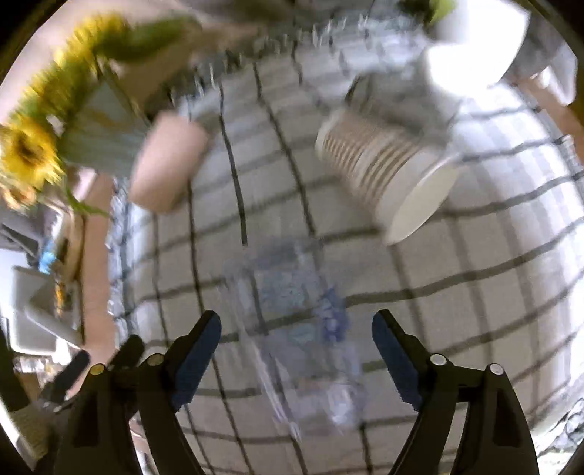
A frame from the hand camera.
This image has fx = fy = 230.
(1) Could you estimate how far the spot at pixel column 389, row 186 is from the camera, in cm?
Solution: It's 11.4 centimeters away.
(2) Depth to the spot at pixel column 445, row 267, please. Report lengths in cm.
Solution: I'd estimate 14.3 centimeters.
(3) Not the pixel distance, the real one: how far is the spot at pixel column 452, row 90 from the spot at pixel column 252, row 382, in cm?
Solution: Close to 34.6 centimeters.
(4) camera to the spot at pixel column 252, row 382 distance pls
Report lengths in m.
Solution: 0.161 meters, roughly.
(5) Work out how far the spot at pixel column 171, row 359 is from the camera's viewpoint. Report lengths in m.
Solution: Its depth is about 0.068 meters.
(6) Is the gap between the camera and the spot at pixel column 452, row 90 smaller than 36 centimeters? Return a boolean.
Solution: True
